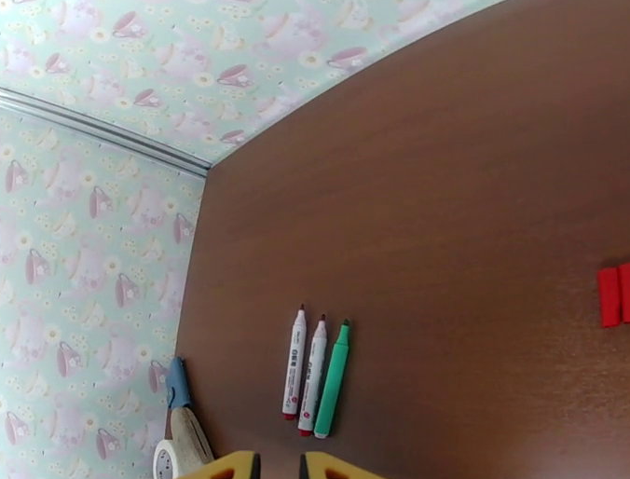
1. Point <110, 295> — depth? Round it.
69 centimetres.
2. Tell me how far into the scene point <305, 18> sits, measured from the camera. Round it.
47 centimetres.
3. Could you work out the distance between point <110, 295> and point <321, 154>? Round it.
50 centimetres.
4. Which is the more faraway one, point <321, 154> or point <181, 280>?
Point <181, 280>.
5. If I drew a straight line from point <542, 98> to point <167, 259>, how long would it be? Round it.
74 centimetres.
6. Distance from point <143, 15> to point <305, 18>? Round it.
23 centimetres.
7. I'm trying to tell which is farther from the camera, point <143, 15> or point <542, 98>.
Point <143, 15>.
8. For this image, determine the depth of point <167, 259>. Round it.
79 centimetres.
